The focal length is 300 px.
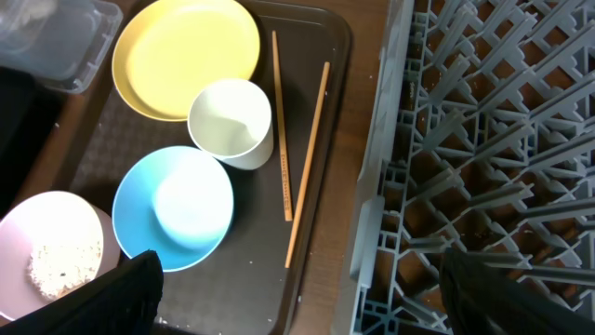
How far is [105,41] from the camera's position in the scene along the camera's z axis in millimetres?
402

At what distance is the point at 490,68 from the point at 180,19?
0.383 metres

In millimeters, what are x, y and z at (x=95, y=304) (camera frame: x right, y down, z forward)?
(-46, 32, 69)

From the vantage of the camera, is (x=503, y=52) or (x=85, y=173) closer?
(x=503, y=52)

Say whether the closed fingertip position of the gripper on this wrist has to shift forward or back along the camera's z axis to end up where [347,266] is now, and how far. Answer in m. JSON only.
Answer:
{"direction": "forward", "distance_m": 0.179}

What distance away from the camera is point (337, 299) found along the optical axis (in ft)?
0.979

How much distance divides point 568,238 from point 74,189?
524 millimetres

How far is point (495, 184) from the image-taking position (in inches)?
11.95

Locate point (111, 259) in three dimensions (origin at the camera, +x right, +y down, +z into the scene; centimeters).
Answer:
(-18.0, 9.1, 29.4)

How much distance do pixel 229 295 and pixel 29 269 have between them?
0.213 m

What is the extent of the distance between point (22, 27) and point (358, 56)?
36.9 cm

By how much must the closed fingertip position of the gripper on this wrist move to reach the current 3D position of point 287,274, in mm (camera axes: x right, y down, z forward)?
(-7, 75, 212)

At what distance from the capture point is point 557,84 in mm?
338

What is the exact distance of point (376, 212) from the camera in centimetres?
21.8

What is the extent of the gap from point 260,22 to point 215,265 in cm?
30.3

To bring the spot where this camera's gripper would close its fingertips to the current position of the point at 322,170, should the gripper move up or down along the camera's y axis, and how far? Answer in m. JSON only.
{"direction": "up", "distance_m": 0.030}

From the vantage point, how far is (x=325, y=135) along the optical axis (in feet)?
1.129

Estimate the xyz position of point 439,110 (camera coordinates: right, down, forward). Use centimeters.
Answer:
(15.7, -6.1, 32.7)

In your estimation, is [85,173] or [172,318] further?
[85,173]

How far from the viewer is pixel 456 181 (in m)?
0.289

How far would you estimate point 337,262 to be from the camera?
1.018 ft

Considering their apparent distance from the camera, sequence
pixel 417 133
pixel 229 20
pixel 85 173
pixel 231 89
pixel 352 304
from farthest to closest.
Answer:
pixel 229 20, pixel 85 173, pixel 417 133, pixel 231 89, pixel 352 304

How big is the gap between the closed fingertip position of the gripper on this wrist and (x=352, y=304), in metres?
0.129

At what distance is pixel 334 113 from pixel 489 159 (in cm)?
16.9

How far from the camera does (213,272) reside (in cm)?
31.3

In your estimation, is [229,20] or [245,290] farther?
[229,20]

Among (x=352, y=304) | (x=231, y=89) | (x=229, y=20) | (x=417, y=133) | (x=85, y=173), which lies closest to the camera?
(x=352, y=304)
